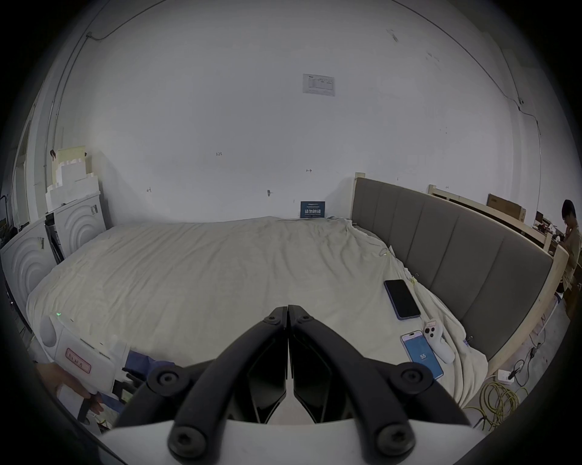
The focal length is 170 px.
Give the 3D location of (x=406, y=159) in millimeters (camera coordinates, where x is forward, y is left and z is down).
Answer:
(1121, -939, -602)

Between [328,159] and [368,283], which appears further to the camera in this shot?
[328,159]

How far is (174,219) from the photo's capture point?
1.150 meters

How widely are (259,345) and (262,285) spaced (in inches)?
19.20

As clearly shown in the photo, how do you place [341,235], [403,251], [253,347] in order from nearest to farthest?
[253,347], [403,251], [341,235]

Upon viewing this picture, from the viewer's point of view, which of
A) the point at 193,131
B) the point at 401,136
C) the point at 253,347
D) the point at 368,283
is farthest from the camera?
the point at 401,136

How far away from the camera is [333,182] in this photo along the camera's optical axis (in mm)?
1167

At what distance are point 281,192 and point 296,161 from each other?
0.773ft

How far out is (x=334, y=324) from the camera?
15.36 inches

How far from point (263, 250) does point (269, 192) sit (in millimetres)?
545

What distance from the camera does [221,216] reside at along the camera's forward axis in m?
1.181

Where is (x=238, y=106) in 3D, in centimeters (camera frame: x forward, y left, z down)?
(90.6, 35.2, -83.7)

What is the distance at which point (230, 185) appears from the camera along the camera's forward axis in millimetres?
1110

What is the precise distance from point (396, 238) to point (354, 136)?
2.659 ft

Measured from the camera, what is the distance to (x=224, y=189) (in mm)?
1116

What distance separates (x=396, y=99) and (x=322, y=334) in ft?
5.299

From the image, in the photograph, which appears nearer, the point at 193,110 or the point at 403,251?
the point at 403,251

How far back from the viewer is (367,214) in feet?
2.982

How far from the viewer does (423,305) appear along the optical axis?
39.2 centimetres

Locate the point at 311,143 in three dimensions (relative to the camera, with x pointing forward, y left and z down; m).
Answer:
(1.052, -0.137, -0.603)

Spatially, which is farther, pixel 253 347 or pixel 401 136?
pixel 401 136

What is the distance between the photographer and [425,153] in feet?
3.601

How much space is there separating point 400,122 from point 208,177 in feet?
4.994
